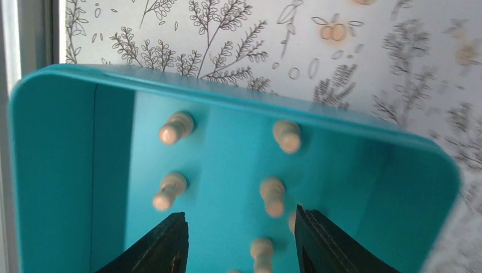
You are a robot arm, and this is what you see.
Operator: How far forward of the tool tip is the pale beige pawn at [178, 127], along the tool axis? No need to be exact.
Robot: It's 47 millimetres.
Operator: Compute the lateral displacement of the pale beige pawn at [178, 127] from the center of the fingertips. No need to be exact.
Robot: Probably 37 millimetres to the left.
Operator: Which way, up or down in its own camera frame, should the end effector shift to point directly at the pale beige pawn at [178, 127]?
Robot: Nudge it up.
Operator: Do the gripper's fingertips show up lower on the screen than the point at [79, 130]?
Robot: Yes.
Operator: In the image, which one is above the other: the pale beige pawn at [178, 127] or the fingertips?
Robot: The pale beige pawn at [178, 127] appears above the fingertips in the image.
